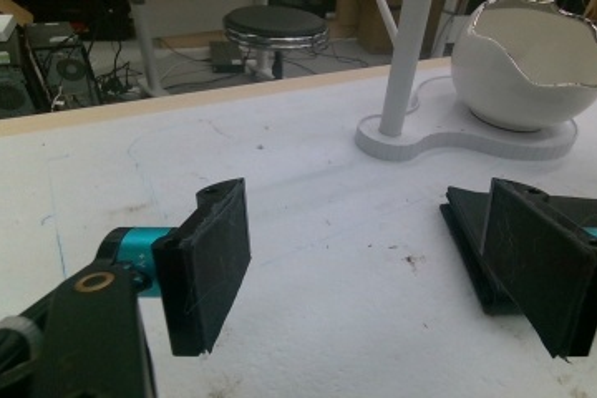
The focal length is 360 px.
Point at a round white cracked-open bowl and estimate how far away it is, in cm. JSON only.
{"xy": [533, 62], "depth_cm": 36.6}
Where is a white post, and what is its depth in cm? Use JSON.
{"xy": [395, 125], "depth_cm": 30.7}
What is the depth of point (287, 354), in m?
0.167
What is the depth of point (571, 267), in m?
0.073
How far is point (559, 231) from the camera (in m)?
0.077
